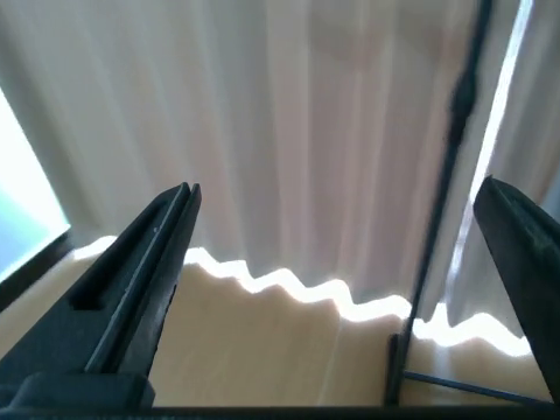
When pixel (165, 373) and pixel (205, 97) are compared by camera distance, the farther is pixel (165, 373).
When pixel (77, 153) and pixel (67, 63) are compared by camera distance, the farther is pixel (77, 153).
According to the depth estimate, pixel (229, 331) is 115.7 centimeters from the camera.
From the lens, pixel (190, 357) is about 110.2 centimeters away.
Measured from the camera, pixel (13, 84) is 112.8 centimeters away.
